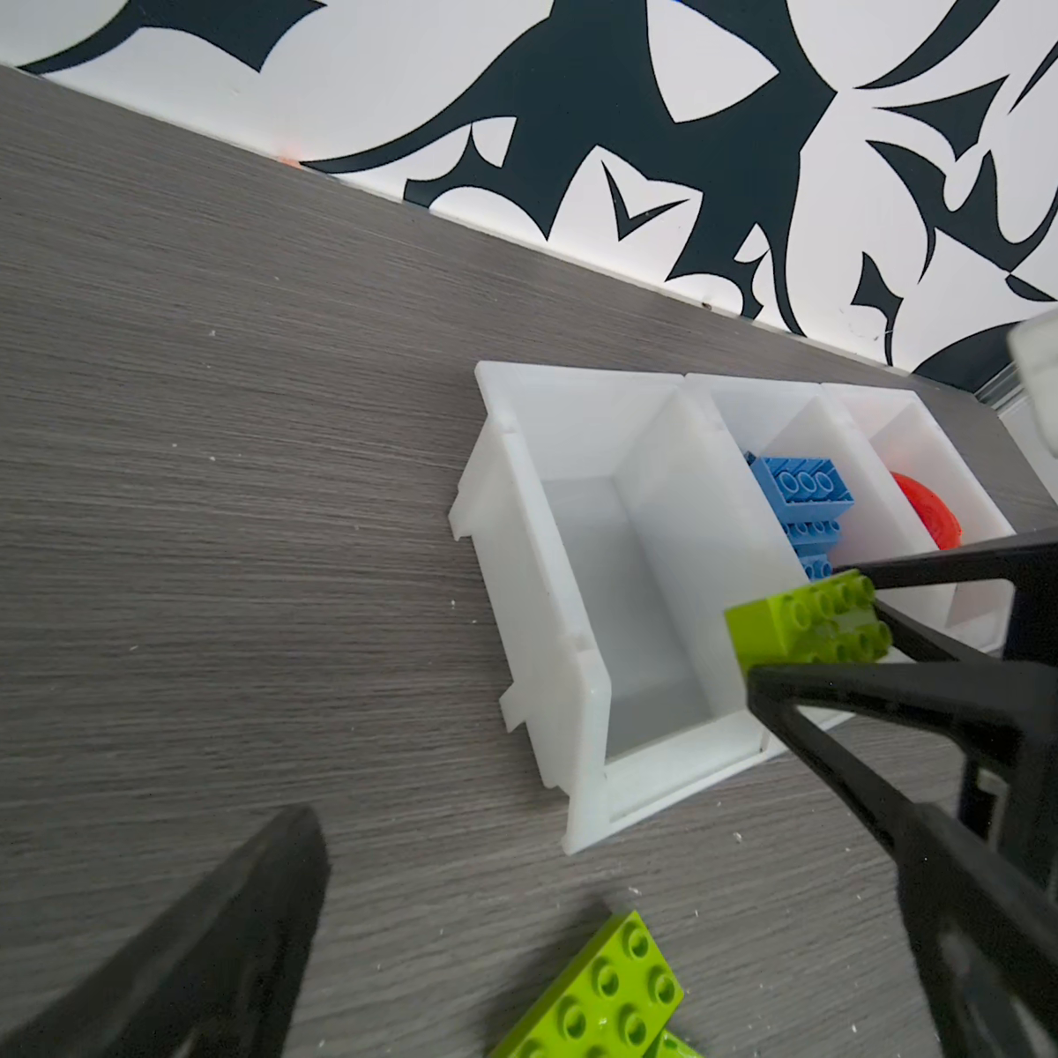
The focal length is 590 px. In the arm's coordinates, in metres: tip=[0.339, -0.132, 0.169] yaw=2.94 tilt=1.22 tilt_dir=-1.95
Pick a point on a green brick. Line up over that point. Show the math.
Green brick: pixel (603, 1011)
Going straight down, the gripper lands at: (396, 958)
Error right in the picture ≈ 0.068 m
Error up in the picture ≈ -0.013 m
Picture right, in the arm's axes = (cos(yaw), sin(yaw)) = (cos(2.94), sin(2.94)) = (-0.980, 0.200)
Picture up, in the arm's axes = (-sin(yaw), cos(yaw)) = (-0.200, -0.980)
Move = error right × picture right + error up × picture up = 0.068 × (-0.980, 0.200) + (-0.013) × (-0.200, -0.980) = (-0.064, 0.026) m
Target = tip + move = (0.339, -0.132) + (-0.064, 0.026) = (0.275, -0.106) m
Distance to move = √((-0.064)² + 0.026²) = 0.069 m
Lined up to begin with (within 0.02 m)? 0.069 ≥ 0.02, so no
